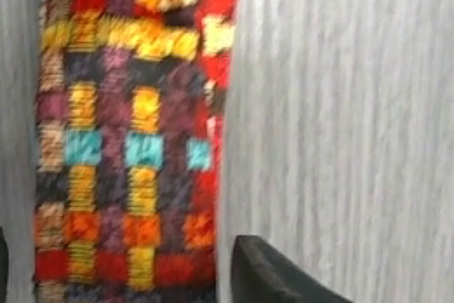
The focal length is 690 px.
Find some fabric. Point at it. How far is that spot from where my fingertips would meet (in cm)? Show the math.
Where the fingertips would meet: pixel (125, 246), depth: about 14.9 cm
Fabric: pixel (136, 20), depth: about 14.0 cm
Forward = object depth - fingertip depth = 14.0 - 14.9 = -0.9 cm
Right of the fingertips: about 0.2 cm
Down from the fingertips: about -4.7 cm
Straight-line distance = sqrt(forward^2 + right^2 + down^2) = sqrt((-0.9)^2 + 0.2^2 + (-4.7)^2) = 4.8 cm
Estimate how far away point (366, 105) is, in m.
0.168
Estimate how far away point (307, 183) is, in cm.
17.2
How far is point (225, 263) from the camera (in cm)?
17.7
